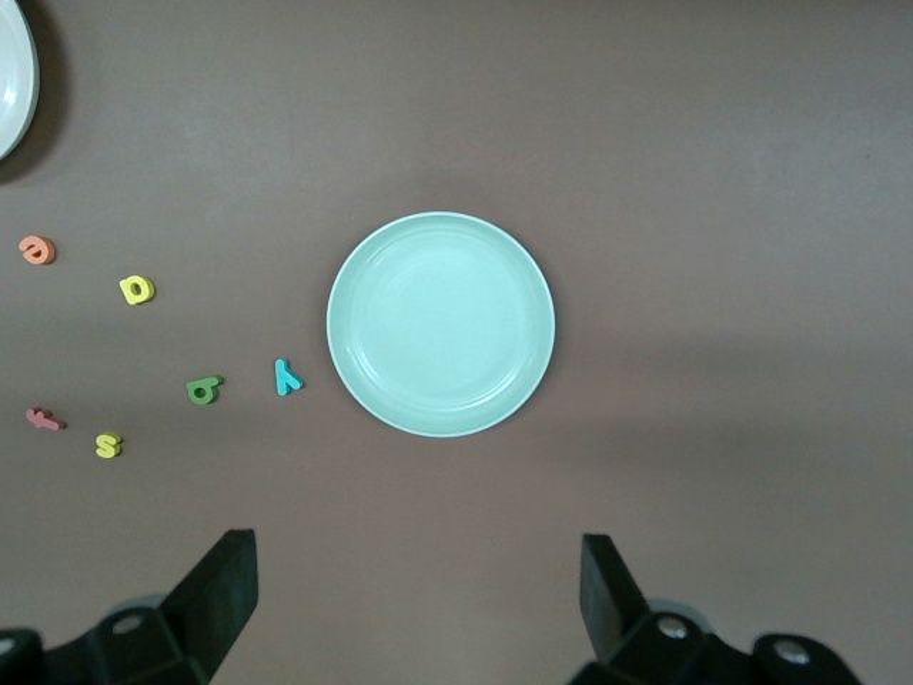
How far are the pincers' tips from the olive-green letter at (204, 388)? Round it.
0.43 m
In gripper-forward terms, how far away is the green plate at (440, 326) from the tips? Round it.
0.34 m
which way in the cam pic up or down so the jaws face the green plate at (440, 326)
up
